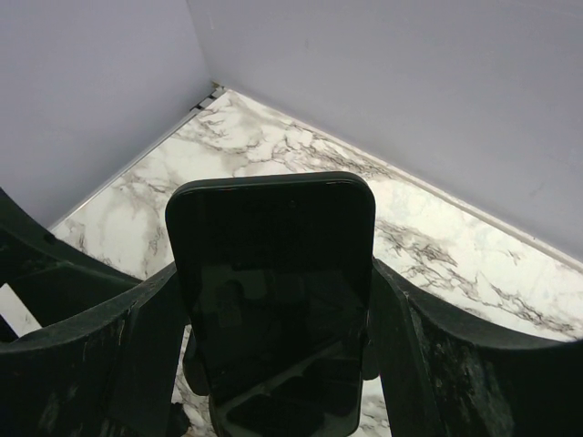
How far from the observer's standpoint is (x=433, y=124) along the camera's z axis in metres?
0.40

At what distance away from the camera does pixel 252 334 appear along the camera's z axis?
0.15 meters

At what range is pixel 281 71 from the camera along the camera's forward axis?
0.50 meters

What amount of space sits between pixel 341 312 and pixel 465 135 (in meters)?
0.32

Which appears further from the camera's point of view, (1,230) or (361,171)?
(361,171)

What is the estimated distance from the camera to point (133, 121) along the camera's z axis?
0.54 m

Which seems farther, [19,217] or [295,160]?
[295,160]

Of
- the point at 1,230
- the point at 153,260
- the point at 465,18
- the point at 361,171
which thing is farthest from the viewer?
the point at 361,171

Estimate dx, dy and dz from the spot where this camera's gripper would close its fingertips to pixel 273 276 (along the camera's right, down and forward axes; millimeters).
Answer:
(-1, 1, -16)

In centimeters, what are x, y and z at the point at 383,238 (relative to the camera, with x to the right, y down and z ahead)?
(10.7, 2.2, 42.8)

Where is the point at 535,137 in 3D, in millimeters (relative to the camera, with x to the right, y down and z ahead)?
(230, -79, 337)

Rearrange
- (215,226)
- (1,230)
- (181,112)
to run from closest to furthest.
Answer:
(215,226) < (1,230) < (181,112)

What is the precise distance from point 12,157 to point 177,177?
0.20m

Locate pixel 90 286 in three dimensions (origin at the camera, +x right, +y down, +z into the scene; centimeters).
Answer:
(-9.9, 3.2, 17.3)

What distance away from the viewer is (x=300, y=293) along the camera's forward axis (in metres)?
0.14

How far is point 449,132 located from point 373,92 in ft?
0.33

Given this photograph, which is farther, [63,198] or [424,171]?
[63,198]

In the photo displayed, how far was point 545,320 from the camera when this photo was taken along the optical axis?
36.4cm

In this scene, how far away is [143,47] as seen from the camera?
49.8 cm

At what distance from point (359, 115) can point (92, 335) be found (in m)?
0.44

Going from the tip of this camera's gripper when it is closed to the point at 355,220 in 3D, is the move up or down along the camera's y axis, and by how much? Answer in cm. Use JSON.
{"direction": "up", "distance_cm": 2.0}

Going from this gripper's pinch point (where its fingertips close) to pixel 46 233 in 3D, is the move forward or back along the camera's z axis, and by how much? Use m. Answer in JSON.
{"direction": "forward", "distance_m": 0.026}

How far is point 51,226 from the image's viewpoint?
0.50 meters

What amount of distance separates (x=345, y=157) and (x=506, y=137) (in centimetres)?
20.2

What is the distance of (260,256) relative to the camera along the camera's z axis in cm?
12.8

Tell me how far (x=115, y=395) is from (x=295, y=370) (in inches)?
3.45

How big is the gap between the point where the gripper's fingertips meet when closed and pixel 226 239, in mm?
33
